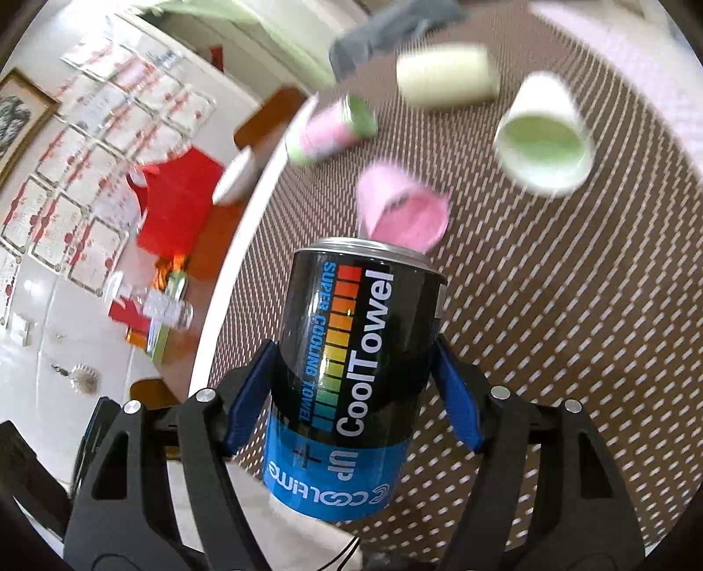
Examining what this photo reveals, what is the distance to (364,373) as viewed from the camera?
0.08 metres

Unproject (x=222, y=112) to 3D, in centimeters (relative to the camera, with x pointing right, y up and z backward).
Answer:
(-70.5, 86.5, -115.5)

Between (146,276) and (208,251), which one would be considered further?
(146,276)

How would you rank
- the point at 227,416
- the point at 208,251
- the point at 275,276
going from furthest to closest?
the point at 208,251 > the point at 275,276 > the point at 227,416

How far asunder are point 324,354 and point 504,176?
0.695 feet

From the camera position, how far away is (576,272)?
0.13 m

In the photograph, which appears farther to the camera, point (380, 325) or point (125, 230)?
point (125, 230)

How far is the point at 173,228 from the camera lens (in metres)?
0.78

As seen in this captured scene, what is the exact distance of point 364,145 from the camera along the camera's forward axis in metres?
0.36

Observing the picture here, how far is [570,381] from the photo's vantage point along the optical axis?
112mm

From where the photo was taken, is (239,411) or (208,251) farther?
(208,251)

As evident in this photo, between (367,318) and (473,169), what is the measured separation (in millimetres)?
209

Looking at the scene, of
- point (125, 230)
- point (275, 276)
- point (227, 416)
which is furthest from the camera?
point (125, 230)

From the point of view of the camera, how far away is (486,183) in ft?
0.69

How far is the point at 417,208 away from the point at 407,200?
0.039 feet

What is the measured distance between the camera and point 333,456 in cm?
7.6

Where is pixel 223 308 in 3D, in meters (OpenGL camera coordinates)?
(-0.224, -0.061, -0.430)

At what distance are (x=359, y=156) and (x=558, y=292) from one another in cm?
30.5

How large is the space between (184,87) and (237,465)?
5.180ft

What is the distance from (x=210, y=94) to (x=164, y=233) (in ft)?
2.99

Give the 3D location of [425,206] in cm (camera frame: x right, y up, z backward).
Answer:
(5.6, 5.1, -20.3)

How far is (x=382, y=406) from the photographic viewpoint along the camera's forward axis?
81mm

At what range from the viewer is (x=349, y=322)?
8.3 cm
